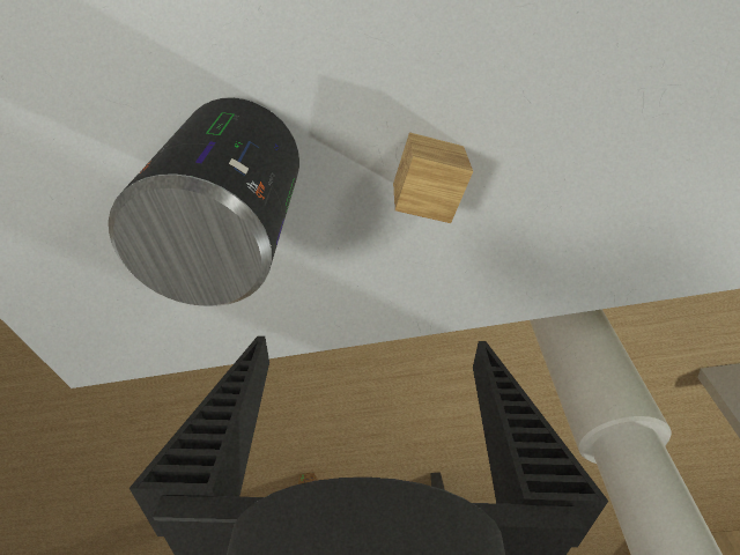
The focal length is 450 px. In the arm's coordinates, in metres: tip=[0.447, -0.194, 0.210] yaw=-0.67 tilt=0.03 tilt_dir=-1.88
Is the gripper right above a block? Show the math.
Block: at (431, 178)
Going straight down, the gripper lands at: (373, 152)
Error right in the image ≈ 0.034 m
Error up in the image ≈ 0.000 m
Image right, in the arm's axes = (cos(yaw), sin(yaw)) = (cos(-0.67), sin(-0.67)) = (0.784, -0.621)
Image up, in the arm's axes = (-sin(yaw), cos(yaw)) = (0.621, 0.784)
Move = error right · image right + error up · image up = 0.034 · (0.784, -0.621) + 0.000 · (0.621, 0.784) = (0.027, -0.021) m
Target = tip + move = (0.447, -0.194) + (0.027, -0.021) = (0.474, -0.215) m
Length of the move = √(0.027² + (-0.021)²) = 0.034 m
Lined up (within 0.02 m)? 0.034 ≥ 0.02, so no
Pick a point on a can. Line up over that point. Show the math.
Can: at (209, 205)
Going straight down, the gripper lands at: (373, 152)
Error right in the image ≈ -0.069 m
Error up in the image ≈ 0.022 m, after correcting for the viewing angle (in raw pixels, the point is below the landing spot)
Image right, in the arm's axes = (cos(yaw), sin(yaw)) = (cos(-0.67), sin(-0.67)) = (0.784, -0.621)
Image up, in the arm's axes = (-sin(yaw), cos(yaw)) = (0.621, 0.784)
Move = error right · image right + error up · image up = -0.069 · (0.784, -0.621) + 0.022 · (0.621, 0.784) = (-0.040, 0.060) m
Target = tip + move = (0.447, -0.194) + (-0.040, 0.060) = (0.407, -0.134) m
Length of the move = √((-0.040)² + 0.060²) = 0.072 m
Lined up to begin with (within 0.02 m)? 0.072 ≥ 0.02, so no
